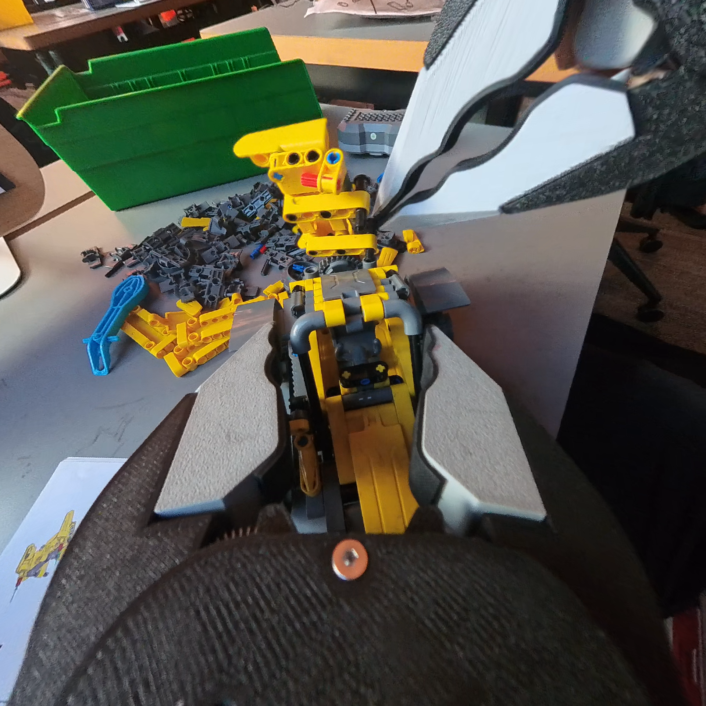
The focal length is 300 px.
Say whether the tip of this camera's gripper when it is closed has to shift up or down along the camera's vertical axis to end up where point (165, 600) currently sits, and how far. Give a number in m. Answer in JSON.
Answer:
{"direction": "down", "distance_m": 0.053}

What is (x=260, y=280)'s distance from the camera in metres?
0.274

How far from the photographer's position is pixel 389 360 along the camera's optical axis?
156 mm

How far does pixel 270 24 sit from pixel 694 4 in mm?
740

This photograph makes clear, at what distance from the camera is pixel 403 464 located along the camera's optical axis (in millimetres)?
126

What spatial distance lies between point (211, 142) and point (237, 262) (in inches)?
7.23

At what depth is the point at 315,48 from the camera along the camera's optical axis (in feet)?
1.525

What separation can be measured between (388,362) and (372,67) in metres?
0.518

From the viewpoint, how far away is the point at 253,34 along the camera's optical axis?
424mm

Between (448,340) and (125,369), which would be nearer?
(448,340)

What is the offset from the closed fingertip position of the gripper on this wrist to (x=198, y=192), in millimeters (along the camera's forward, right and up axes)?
(228, -199, 191)

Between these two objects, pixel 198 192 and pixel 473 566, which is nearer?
pixel 473 566

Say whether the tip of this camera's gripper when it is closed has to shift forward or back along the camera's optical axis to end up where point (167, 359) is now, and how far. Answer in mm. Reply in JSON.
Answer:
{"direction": "forward", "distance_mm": 69}

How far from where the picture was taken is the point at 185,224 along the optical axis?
1.052 feet

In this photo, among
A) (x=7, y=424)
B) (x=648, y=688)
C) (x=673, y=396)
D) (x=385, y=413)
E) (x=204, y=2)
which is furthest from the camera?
(x=204, y=2)

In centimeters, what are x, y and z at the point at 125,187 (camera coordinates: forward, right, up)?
(35.0, -26.8, 19.6)

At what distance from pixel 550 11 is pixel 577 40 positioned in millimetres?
27

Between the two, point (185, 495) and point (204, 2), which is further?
point (204, 2)

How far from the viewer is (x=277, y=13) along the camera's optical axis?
599mm

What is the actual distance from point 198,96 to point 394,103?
33.7 cm

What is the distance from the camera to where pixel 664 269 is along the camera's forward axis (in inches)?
44.28

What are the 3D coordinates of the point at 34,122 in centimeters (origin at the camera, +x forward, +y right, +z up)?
(29.2, -31.4, 22.7)

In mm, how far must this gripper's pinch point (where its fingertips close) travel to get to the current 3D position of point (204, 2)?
2220

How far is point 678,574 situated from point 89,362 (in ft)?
1.466

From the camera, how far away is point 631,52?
0.093m

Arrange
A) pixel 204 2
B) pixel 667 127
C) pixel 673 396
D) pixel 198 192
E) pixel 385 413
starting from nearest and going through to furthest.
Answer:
pixel 667 127, pixel 385 413, pixel 673 396, pixel 198 192, pixel 204 2

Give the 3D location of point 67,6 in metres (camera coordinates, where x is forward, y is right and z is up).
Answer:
(1.397, -1.347, 1.637)
